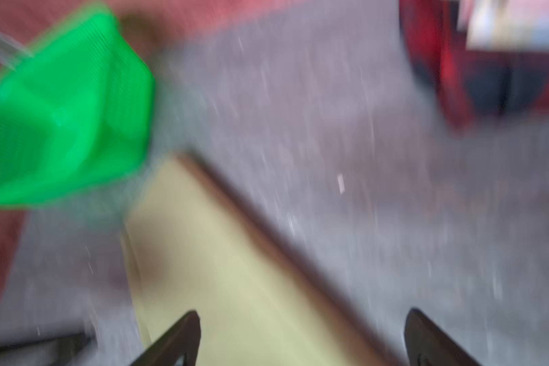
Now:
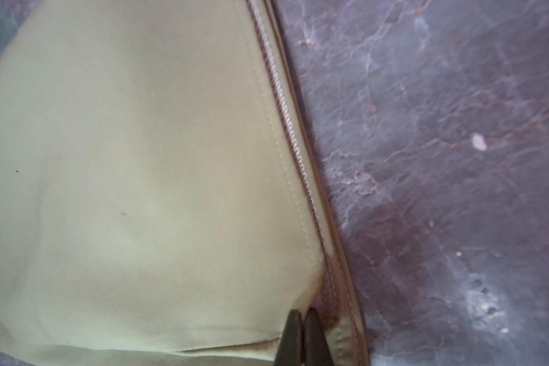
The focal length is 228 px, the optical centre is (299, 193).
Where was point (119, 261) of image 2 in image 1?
[325, 364]
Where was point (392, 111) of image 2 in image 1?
[547, 358]
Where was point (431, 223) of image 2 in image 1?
out of view
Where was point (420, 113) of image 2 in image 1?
out of view
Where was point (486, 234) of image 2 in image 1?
out of view
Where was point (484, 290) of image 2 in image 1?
out of view
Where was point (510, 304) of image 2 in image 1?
out of view
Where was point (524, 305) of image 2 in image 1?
out of view
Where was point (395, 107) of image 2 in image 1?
out of view
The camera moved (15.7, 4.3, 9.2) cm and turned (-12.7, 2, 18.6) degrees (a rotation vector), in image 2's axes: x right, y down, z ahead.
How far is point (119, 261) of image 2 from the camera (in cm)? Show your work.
Same point in image 1: (325, 364)
Lens distortion: small, but non-square pixels can throw off triangulation
Depth ≈ 13.3 cm
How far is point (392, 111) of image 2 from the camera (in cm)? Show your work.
Same point in image 1: (547, 358)
Lens distortion: small, but non-square pixels can throw off triangulation
Depth ≈ 9.4 cm
